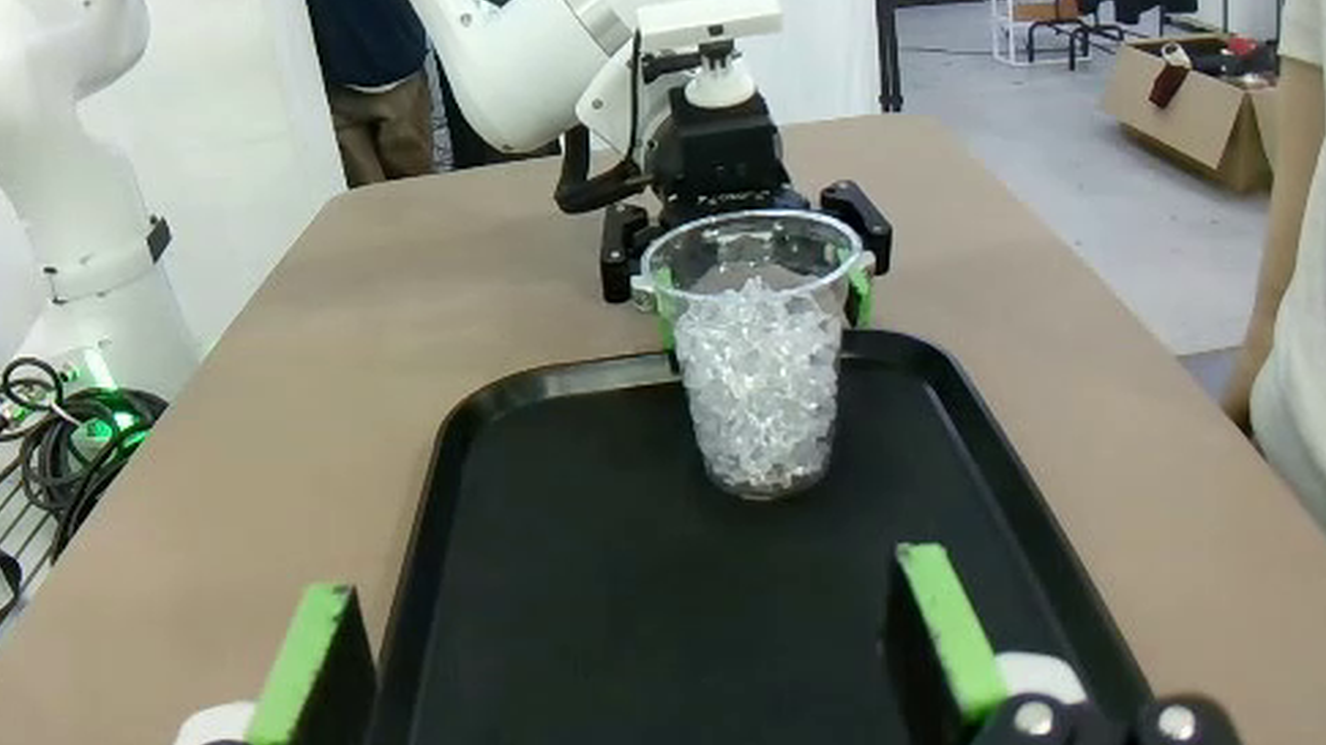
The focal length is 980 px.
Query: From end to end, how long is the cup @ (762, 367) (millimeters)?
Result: Best guess, 122mm.
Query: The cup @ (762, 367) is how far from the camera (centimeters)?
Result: Looks like 38.5cm.
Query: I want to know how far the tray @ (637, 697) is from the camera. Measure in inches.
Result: 12.9in.
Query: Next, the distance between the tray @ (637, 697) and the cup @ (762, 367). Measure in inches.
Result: My estimate is 5.4in.
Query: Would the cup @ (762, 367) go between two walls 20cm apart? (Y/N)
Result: Y
